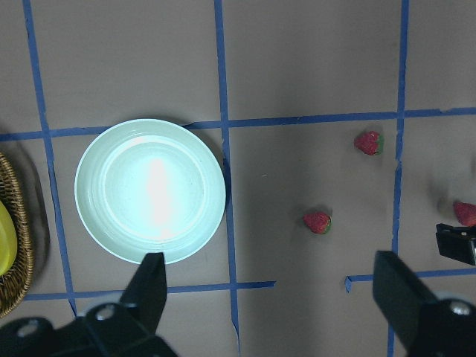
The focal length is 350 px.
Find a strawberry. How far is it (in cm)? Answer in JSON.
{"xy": [369, 141], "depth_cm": 44.9}
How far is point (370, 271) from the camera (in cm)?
51.6
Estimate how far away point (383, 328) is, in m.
0.536
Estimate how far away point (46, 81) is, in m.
0.448
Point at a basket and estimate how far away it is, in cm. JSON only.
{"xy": [15, 282], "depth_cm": 47.7}
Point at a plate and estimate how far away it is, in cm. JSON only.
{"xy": [149, 184], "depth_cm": 47.3}
